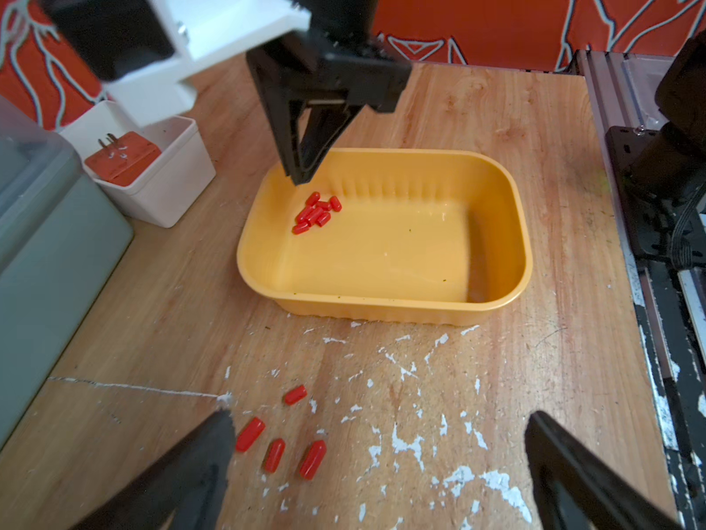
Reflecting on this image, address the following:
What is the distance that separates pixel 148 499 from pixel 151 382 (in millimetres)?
255

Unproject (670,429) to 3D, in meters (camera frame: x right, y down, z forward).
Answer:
(0.248, 0.120, 0.216)

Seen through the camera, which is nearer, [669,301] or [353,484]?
[353,484]

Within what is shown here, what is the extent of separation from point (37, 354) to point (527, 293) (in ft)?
1.445

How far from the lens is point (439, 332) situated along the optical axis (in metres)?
0.272

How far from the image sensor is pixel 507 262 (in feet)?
0.848

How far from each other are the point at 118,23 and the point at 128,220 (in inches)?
13.04

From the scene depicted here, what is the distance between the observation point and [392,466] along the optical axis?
0.227 metres

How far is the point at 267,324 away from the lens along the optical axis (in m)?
0.295

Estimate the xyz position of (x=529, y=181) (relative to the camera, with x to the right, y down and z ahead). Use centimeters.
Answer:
(21.9, -9.7, 35.0)

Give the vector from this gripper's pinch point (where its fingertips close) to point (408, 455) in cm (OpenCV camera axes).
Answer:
(3.6, 8.8, 13.2)

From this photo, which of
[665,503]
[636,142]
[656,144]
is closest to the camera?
[665,503]

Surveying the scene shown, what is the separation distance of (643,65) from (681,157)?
1.028 feet

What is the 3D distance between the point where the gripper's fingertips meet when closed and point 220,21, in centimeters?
14.4

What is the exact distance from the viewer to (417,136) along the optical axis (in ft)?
1.352

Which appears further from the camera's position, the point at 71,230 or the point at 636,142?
the point at 636,142

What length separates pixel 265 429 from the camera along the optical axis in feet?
0.822

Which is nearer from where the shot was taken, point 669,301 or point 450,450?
point 450,450

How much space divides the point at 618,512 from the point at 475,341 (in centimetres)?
21.6

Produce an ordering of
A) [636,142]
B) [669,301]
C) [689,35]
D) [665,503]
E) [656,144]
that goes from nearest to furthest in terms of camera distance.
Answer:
[665,503] → [669,301] → [656,144] → [636,142] → [689,35]

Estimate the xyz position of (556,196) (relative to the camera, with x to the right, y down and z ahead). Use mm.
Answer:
(243, -76, 334)

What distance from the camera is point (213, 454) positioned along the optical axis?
0.092 meters

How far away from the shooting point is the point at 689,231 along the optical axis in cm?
28.4

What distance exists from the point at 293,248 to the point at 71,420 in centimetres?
23.0

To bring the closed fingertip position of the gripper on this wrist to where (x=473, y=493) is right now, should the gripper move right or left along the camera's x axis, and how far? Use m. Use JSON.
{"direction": "right", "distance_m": 0.080}

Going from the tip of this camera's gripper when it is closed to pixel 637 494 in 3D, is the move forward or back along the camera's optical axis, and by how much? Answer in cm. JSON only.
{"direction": "back", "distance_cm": 3.7}

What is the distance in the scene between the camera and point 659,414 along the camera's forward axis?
22.2 cm
